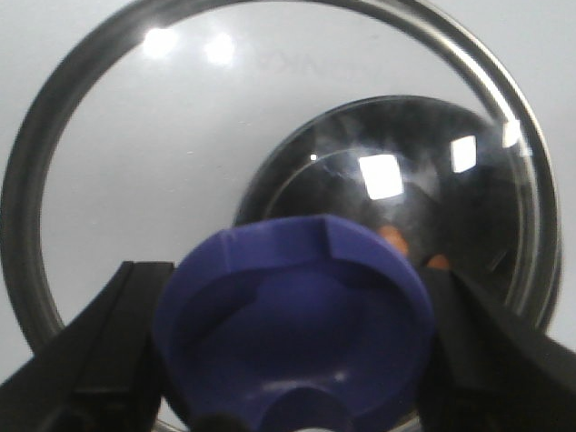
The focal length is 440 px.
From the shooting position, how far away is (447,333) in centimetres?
9.0

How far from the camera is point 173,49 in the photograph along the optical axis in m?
0.320

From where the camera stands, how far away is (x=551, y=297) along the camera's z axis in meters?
0.200

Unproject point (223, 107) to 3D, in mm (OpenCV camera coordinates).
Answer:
(-47, -78, 320)

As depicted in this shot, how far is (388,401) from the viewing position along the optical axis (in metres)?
0.087

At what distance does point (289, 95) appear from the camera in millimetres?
320

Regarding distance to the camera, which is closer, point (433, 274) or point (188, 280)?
point (188, 280)

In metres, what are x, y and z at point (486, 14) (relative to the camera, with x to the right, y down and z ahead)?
(0.146, -0.149, 0.324)

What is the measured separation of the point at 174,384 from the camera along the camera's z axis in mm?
87

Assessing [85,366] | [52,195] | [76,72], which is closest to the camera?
[85,366]

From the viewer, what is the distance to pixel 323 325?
0.092 m

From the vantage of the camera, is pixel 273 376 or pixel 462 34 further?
pixel 462 34

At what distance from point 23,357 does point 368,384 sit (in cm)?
30.4

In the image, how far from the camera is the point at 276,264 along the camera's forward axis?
0.082 m

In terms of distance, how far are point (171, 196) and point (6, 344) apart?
14.9 centimetres

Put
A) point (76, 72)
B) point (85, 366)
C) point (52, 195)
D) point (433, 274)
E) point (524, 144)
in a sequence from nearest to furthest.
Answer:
point (85, 366), point (433, 274), point (76, 72), point (524, 144), point (52, 195)

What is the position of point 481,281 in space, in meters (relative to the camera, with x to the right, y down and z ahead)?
(0.106, 0.036, 0.247)

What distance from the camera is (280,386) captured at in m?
0.091

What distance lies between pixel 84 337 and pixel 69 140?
0.899 feet

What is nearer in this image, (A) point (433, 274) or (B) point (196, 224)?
(A) point (433, 274)

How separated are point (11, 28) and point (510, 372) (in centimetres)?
37.5

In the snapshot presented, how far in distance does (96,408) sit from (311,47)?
295 mm

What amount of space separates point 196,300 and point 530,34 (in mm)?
344
